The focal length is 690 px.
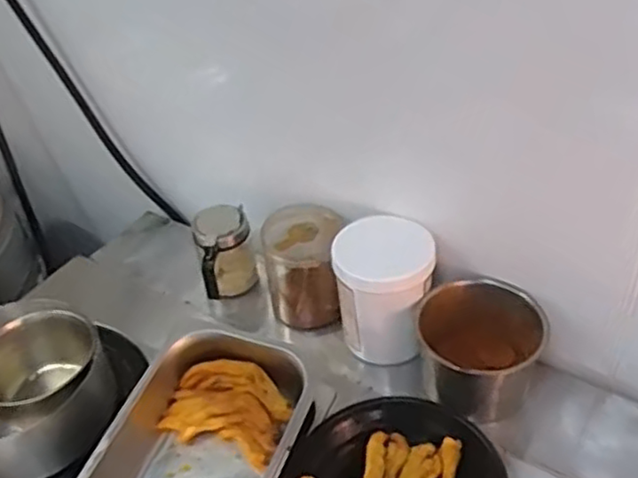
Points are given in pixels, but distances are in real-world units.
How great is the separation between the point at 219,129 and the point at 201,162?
0.133m

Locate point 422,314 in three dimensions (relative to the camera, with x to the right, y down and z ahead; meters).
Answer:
(0.119, 0.087, 0.794)

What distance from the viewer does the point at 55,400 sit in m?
0.725

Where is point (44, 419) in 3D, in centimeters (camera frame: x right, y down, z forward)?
(-28.8, 19.0, 71.5)

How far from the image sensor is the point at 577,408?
32.19 inches

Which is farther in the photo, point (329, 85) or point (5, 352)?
point (329, 85)

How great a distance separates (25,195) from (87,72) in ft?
0.898

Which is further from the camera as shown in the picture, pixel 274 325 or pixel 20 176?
pixel 20 176

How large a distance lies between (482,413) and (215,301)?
15.15 inches

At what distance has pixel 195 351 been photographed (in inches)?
28.62

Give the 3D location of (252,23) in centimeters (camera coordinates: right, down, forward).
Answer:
(-13.2, -42.2, 136.9)

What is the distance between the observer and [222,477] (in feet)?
2.228

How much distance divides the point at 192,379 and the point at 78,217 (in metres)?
0.817

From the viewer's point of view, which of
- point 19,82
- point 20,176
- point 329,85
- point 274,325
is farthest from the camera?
point 329,85

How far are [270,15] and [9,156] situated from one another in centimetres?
56.6

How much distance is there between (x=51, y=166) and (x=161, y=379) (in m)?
0.779

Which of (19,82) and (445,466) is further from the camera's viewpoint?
(19,82)

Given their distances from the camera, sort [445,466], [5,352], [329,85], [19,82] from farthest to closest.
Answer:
[329,85]
[19,82]
[5,352]
[445,466]

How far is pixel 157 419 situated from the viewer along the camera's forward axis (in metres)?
0.701

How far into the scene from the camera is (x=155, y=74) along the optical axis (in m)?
1.355

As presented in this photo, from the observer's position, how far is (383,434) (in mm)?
681

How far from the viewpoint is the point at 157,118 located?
4.530 feet

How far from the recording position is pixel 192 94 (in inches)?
55.46
